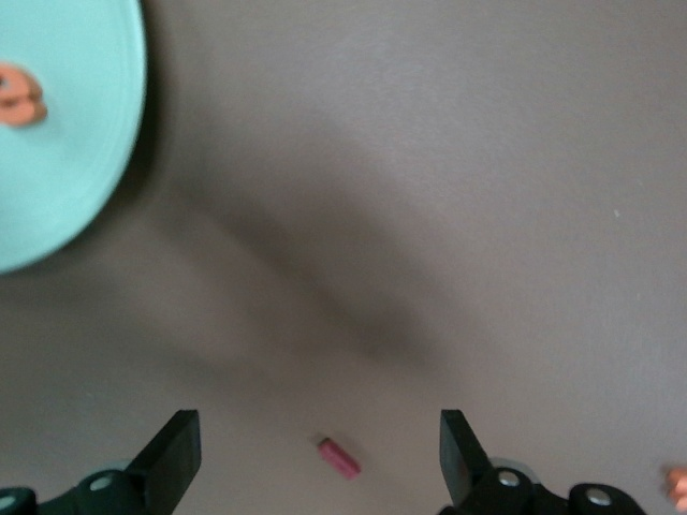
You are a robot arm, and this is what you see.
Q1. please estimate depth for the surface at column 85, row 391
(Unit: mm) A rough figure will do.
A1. Approximately 233 millimetres

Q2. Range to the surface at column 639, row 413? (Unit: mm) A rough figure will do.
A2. Approximately 236 millimetres

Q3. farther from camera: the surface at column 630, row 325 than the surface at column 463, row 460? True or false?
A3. True

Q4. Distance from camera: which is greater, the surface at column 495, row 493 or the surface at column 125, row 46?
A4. The surface at column 125, row 46

